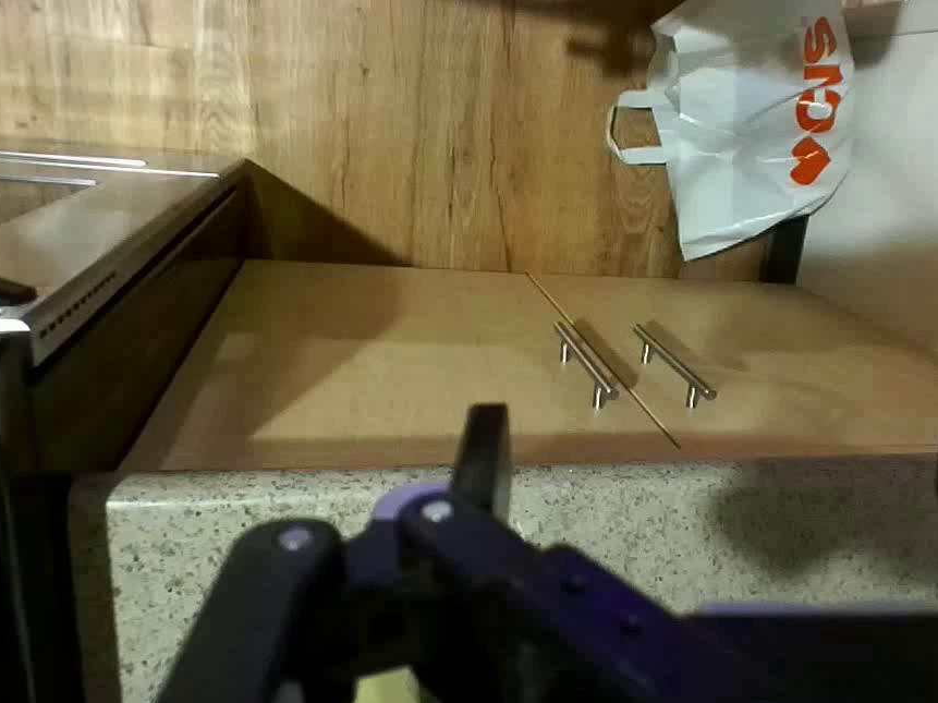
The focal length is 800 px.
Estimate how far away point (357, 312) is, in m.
0.93
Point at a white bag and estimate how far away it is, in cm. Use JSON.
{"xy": [747, 101], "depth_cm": 114.0}
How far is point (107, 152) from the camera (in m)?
1.07
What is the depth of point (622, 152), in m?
1.30
